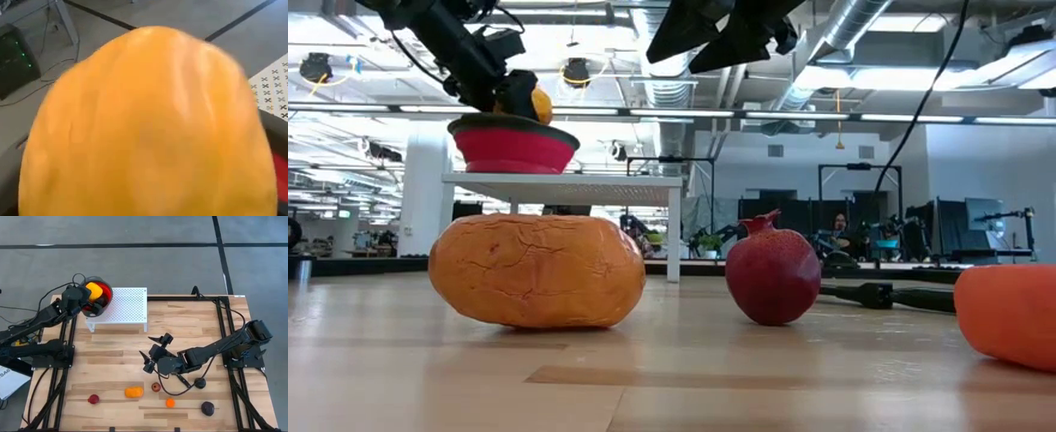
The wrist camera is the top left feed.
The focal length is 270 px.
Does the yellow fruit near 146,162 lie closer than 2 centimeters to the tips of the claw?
No
